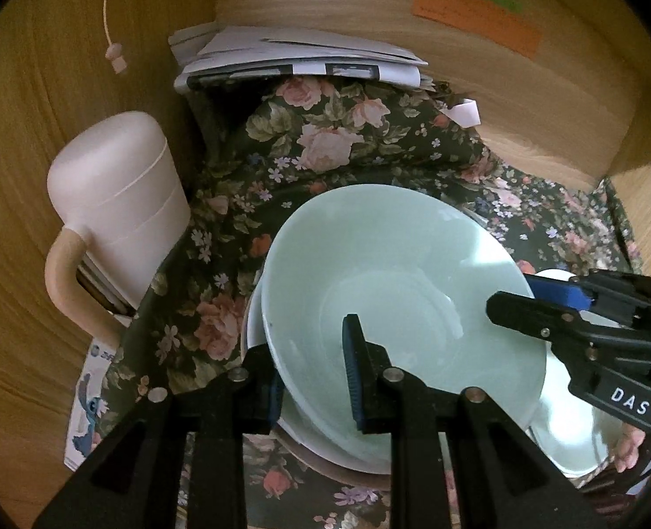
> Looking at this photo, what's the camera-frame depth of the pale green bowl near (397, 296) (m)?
It's 0.141 m away.
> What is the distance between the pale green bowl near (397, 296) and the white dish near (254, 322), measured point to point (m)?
Estimated: 0.075 m.
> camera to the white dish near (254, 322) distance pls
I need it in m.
Its depth is about 0.114 m.
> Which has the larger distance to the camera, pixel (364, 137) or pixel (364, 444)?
That would be pixel (364, 137).
